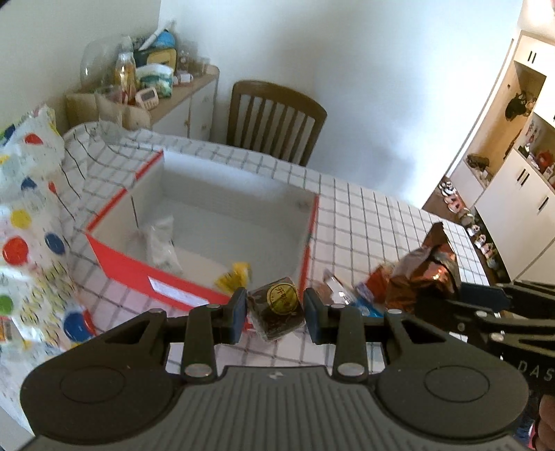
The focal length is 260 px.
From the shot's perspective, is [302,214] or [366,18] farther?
[366,18]

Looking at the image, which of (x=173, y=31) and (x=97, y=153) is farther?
(x=173, y=31)

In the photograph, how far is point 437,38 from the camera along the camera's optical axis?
746 mm

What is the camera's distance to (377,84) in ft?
3.200

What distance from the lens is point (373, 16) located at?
29.92 inches

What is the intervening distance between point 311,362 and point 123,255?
10.90 inches

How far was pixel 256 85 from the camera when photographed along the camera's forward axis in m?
1.028

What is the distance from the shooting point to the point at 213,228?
0.441 meters

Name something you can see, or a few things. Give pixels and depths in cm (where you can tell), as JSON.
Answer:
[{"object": "yellow-wrapped snack", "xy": [236, 276], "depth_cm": 34.9}, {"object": "checked tablecloth", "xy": [365, 215], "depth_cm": 57.2}, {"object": "wooden chair", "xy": [274, 118], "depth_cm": 113.2}, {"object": "clear-wrapped packet", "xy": [160, 240]}, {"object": "polka-dot bag", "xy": [31, 222]}, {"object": "small dark-brown wrapped snack", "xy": [276, 307], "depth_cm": 13.2}]

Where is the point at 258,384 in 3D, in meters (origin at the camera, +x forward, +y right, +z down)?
(0.054, -0.004, 0.038)

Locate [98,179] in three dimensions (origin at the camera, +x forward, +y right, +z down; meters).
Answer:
(0.454, -0.379, -0.099)

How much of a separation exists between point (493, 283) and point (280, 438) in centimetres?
253.1

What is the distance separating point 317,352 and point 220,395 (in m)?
0.324

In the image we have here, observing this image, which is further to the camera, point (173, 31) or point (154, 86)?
point (173, 31)

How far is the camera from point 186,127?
2.912 ft

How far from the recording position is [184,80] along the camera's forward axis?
0.853m

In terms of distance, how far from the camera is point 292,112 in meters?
1.086

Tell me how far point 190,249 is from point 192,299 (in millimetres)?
131
